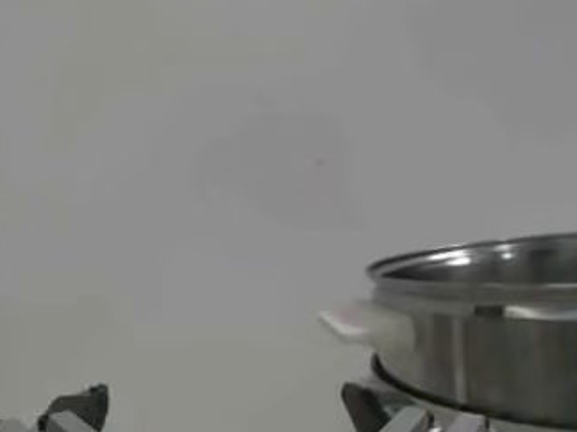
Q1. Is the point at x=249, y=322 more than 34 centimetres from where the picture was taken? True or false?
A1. true

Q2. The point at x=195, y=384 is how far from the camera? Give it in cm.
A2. about 66.1 centimetres

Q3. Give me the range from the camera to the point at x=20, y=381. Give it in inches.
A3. about 24.4 inches

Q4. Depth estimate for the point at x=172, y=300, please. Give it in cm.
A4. about 65.2 centimetres

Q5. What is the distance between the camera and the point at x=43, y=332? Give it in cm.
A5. about 62.3 centimetres

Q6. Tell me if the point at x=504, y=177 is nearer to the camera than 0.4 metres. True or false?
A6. false

